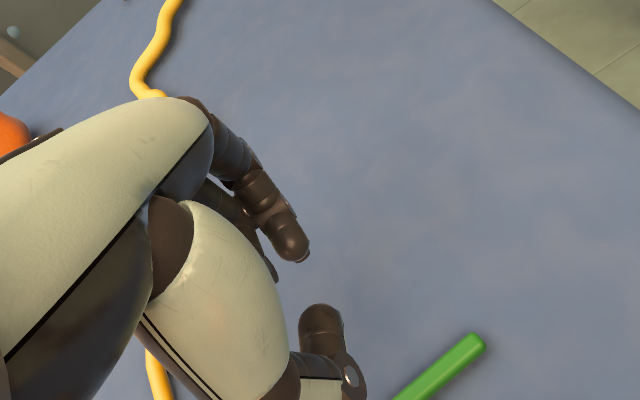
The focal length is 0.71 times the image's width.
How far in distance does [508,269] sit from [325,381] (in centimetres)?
22.2

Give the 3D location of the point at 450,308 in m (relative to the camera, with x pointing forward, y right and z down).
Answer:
(0.317, 0.090, 0.075)

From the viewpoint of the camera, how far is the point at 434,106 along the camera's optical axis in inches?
15.98

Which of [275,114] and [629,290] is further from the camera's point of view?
[275,114]

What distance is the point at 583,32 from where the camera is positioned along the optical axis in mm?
1174

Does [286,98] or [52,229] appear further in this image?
[286,98]

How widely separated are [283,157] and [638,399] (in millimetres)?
349

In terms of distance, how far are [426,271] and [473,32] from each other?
0.231m

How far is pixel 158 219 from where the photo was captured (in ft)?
0.281

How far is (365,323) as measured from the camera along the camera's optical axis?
1.132 feet

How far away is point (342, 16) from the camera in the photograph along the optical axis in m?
0.541

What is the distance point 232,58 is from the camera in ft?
2.075

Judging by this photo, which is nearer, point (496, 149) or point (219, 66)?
point (496, 149)

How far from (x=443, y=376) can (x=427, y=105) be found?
0.759ft

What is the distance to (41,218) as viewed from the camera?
6.6cm

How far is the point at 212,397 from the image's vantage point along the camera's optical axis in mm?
98

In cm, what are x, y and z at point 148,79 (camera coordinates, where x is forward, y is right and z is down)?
(74.5, -27.8, -19.5)

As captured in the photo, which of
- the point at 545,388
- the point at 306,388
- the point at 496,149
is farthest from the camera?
the point at 496,149

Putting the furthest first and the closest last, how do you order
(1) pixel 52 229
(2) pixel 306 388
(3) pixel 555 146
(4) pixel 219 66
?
1. (4) pixel 219 66
2. (3) pixel 555 146
3. (2) pixel 306 388
4. (1) pixel 52 229

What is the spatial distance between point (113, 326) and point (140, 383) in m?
0.427

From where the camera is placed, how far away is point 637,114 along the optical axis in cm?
31.9

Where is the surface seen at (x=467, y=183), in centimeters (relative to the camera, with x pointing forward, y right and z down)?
(35.4, 11.4, -1.3)

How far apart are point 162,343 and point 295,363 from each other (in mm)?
38
